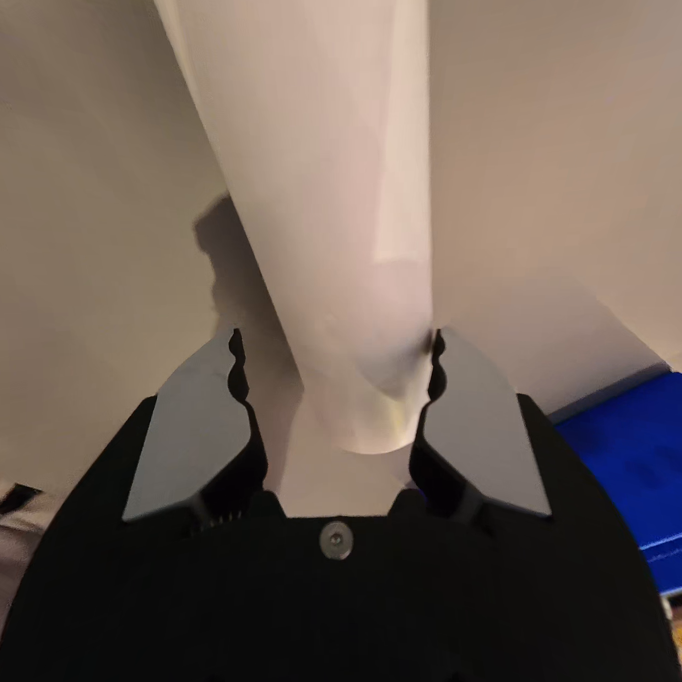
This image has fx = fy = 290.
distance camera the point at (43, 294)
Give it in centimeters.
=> Approx. 15.1 centimeters.
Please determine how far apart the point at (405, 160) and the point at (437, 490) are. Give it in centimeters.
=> Approx. 8.3 centimeters.
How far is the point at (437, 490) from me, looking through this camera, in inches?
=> Approx. 2.7 inches.
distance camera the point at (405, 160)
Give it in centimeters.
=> Approx. 7.3 centimeters.
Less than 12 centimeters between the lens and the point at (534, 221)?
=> No.
